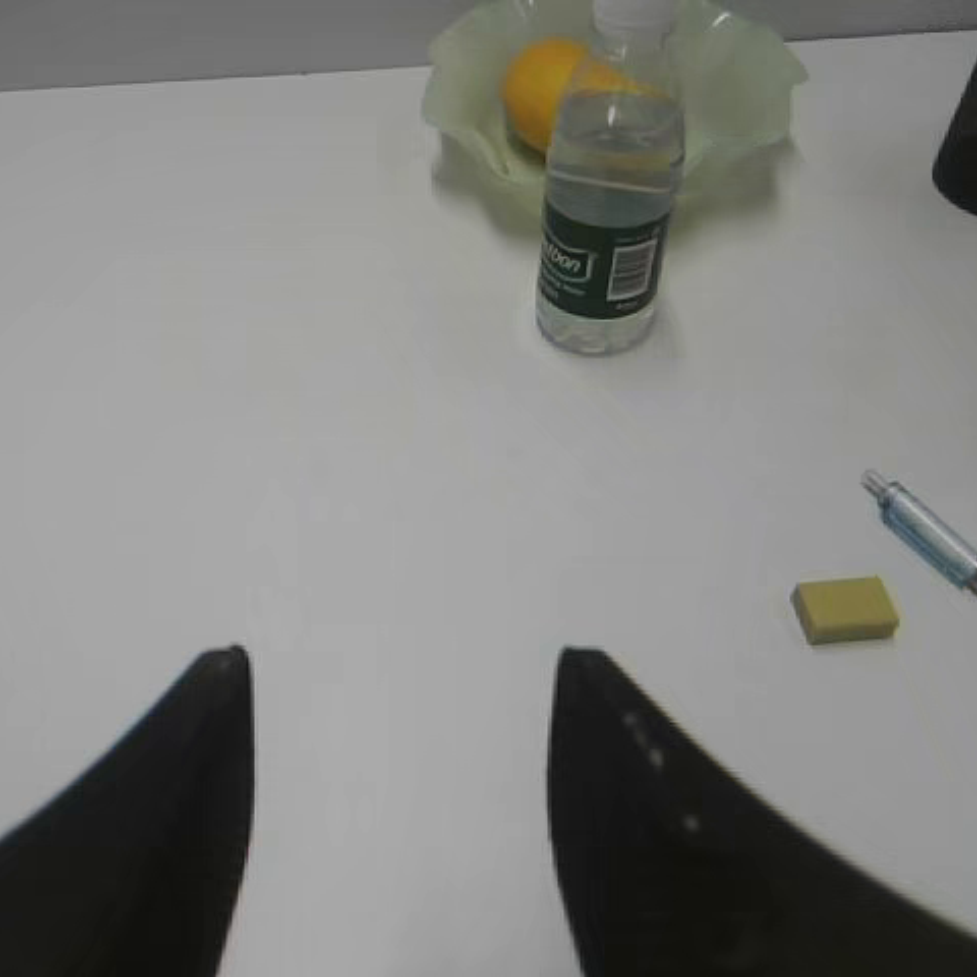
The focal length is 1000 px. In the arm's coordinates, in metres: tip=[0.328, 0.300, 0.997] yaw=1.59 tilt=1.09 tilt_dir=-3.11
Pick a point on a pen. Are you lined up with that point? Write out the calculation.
Pen: at (947, 556)
Where the gripper would land, going straight down: below the picture
Error right in the picture ≈ 0.217 m
Error up in the picture ≈ 0.183 m
Picture right, in the arm's axes = (cos(yaw), sin(yaw)) = (cos(1.59), sin(1.59)) = (-0.019, 1.000)
Picture up, in the arm's axes = (-sin(yaw), cos(yaw)) = (-1.000, -0.019)
Move = error right × picture right + error up × picture up = 0.217 × (-0.019, 1.000) + 0.183 × (-1.000, -0.019) = (-0.187, 0.214) m
Goal = tip + move = (0.328, 0.300) + (-0.187, 0.214) = (0.141, 0.514) m
Distance to move = √((-0.187)² + 0.214²) = 0.284 m
Lined up (within 0.02 m)? 0.284 ≥ 0.02, so no
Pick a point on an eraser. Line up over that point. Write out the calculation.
Eraser: at (845, 607)
Where the gripper would land, going straight down: below the picture
Error right in the picture ≈ 0.168 m
Error up in the picture ≈ 0.158 m
Picture right, in the arm's axes = (cos(yaw), sin(yaw)) = (cos(1.59), sin(1.59)) = (-0.019, 1.000)
Picture up, in the arm's axes = (-sin(yaw), cos(yaw)) = (-1.000, -0.019)
Move = error right × picture right + error up × picture up = 0.168 × (-0.019, 1.000) + 0.158 × (-1.000, -0.019) = (-0.161, 0.165) m
Goal = tip + move = (0.328, 0.300) + (-0.161, 0.165) = (0.167, 0.465) m
Distance to move = √((-0.161)² + 0.165²) = 0.231 m
Lined up before the move (within 0.02 m)? 0.231 ≥ 0.02, so no
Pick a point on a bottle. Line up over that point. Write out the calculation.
Bottle: at (605, 226)
Where the gripper would land, going straight down: below the picture
Error right in the picture ≈ 0.091 m
Error up in the picture ≈ 0.311 m
Picture right, in the arm's axes = (cos(yaw), sin(yaw)) = (cos(1.59), sin(1.59)) = (-0.019, 1.000)
Picture up, in the arm's axes = (-sin(yaw), cos(yaw)) = (-1.000, -0.019)
Move = error right × picture right + error up × picture up = 0.091 × (-0.019, 1.000) + 0.311 × (-1.000, -0.019) = (-0.313, 0.085) m
Goal = tip + move = (0.328, 0.300) + (-0.313, 0.085) = (0.015, 0.385) m
Distance to move = √((-0.313)² + 0.085²) = 0.324 m
Lined up before the move (within 0.02 m)? 0.324 ≥ 0.02, so no
